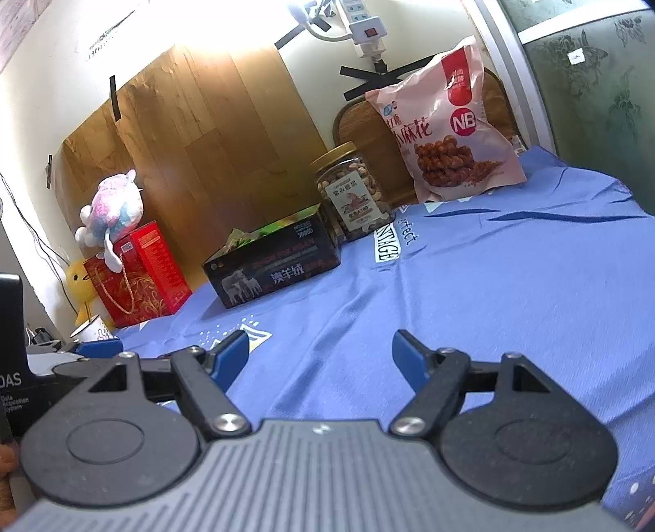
Is the point at <431, 153> less than 7 inches away from where the picture was taken? Yes or no?
Answer:
no
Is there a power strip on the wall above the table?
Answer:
Yes, there is.
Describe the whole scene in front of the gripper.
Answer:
A dark gripper with round pads reaches toward a surface covered in a wrinkled blue cloth. Along the back are a red box or bag, a plush toy, a dark box, a clear jar and a pink snack bag. Behind them are wood-patterned panels against a white wall, with a patterned glass panel on the right.
Looking at this photo, is the point at <351, 29> farther from the camera than the point at <545, 363>? Yes or no?
Answer:
yes
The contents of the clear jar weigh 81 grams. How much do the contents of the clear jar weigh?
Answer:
The contents of the clear jar weigh 81 grams.
Estimate the true distance between the pink snack bag at <446, 127> and the point at <545, 363>. Roughly is fine. Say it as you would aloud.
Answer:
fourteen inches
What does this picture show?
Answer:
It shows a robotic or hand-held gripper facing a blue-covered surface with packaged snacks, boxes and plush toys lined up against a wall.
